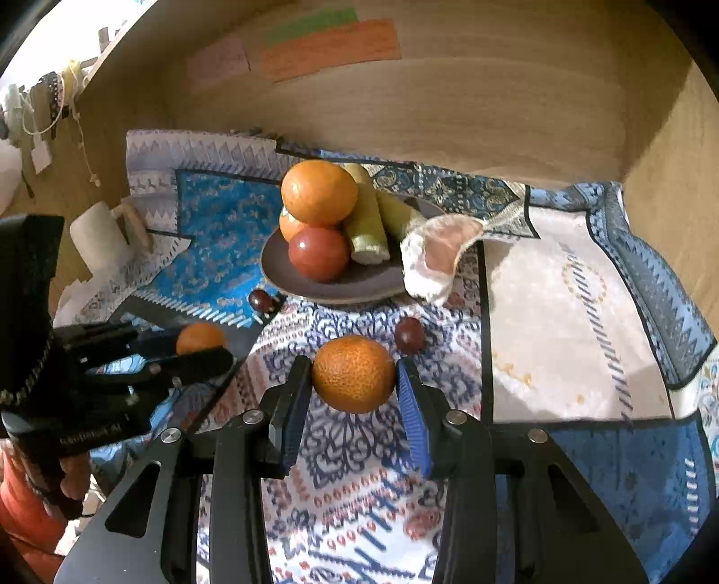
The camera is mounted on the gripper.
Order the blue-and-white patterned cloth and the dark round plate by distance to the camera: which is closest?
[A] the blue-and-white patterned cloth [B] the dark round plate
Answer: A
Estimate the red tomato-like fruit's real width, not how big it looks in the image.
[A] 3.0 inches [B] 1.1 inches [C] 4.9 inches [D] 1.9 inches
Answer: D
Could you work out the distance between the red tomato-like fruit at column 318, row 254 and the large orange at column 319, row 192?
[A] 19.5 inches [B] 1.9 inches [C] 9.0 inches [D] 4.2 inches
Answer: B
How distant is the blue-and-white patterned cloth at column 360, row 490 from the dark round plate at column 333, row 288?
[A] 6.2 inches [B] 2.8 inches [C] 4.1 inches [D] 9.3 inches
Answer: A
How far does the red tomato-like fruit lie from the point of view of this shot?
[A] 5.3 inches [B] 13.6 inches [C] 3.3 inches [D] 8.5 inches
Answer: D
